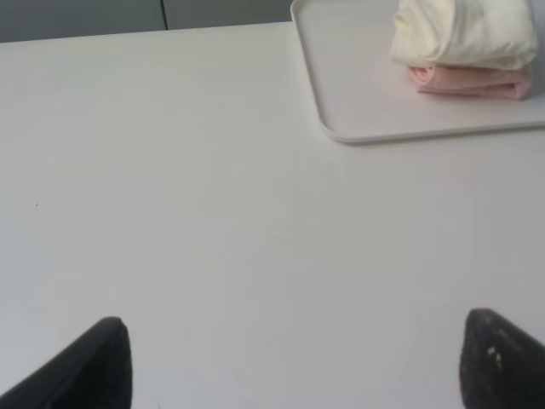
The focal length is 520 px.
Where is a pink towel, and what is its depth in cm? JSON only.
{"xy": [468, 79], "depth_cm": 54.8}
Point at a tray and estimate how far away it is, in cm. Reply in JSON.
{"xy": [358, 112], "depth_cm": 55.1}
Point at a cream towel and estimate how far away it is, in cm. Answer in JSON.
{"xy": [460, 29], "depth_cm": 51.5}
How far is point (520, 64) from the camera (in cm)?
53.4
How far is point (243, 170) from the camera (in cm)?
49.4
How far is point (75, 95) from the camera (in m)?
0.556
